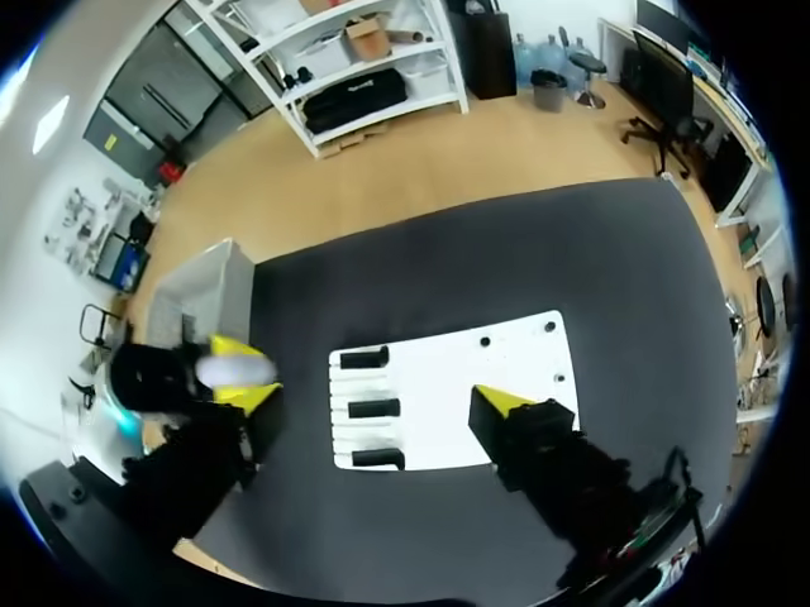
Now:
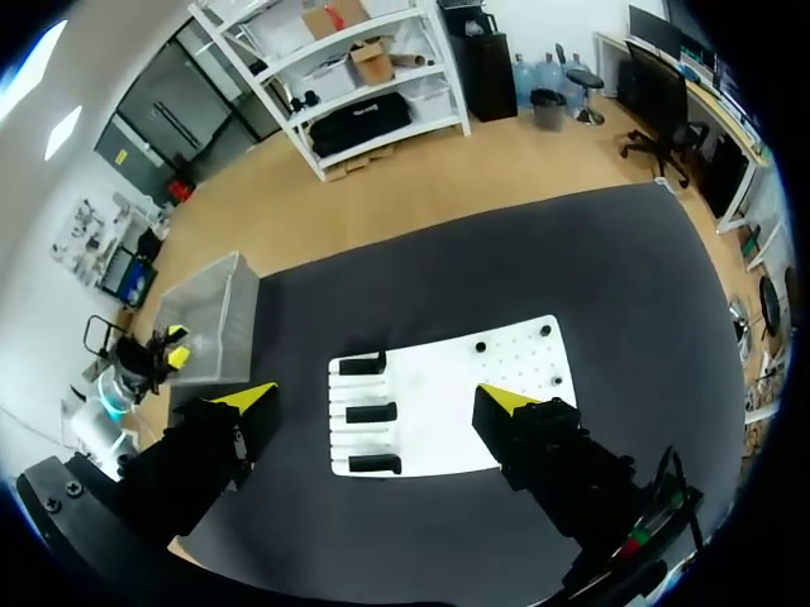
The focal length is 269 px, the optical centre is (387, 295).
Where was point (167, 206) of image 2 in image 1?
[158, 188]
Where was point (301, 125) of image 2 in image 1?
[294, 102]
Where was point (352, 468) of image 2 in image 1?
[355, 462]
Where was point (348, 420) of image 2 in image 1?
[350, 415]
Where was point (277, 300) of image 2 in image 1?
[274, 289]
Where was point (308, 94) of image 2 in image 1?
[301, 70]
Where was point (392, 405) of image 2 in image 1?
[395, 401]
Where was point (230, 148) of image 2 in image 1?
[221, 127]
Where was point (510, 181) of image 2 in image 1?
[508, 161]
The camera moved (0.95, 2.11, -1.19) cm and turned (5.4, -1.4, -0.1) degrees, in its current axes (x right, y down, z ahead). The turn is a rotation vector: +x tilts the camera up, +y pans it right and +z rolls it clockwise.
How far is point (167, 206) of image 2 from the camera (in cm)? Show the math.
Same point in image 1: (158, 188)
Lens distortion: too large to triangulate
Depth ≈ 316.8 cm
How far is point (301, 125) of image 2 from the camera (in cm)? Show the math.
Same point in image 1: (294, 102)
Lens distortion: too large to triangulate
Depth ≈ 159.1 cm
